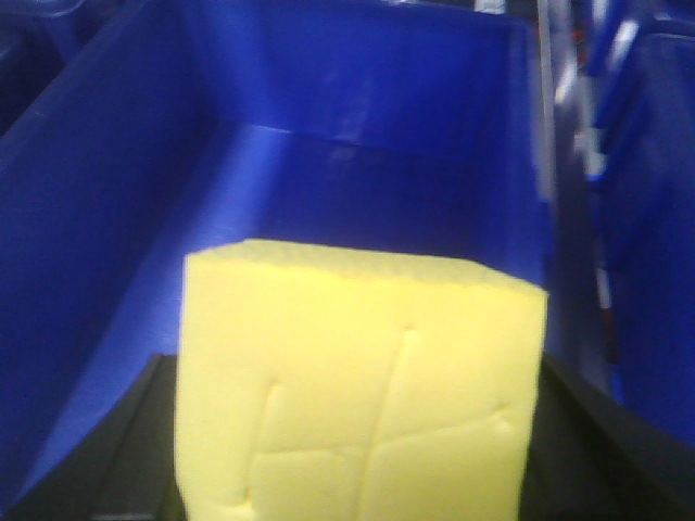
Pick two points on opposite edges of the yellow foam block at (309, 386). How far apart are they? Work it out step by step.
Physical size ≈ 5.7 cm
Endpoints: (179, 377), (533, 403)
Size in the image = √((533 - 179)² + (403 - 377)²) = 355 px
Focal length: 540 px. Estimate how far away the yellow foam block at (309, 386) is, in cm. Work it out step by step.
Distance = focal length · physical size / size in the image = 540 · 5.7 / 355 = 8.7 cm
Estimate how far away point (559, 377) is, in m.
0.098
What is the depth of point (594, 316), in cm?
47.2
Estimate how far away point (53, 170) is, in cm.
39.3
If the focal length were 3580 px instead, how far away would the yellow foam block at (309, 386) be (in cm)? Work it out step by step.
Distance = focal length · physical size / size in the image = 3580 · 5.7 / 355 = 57.5 cm
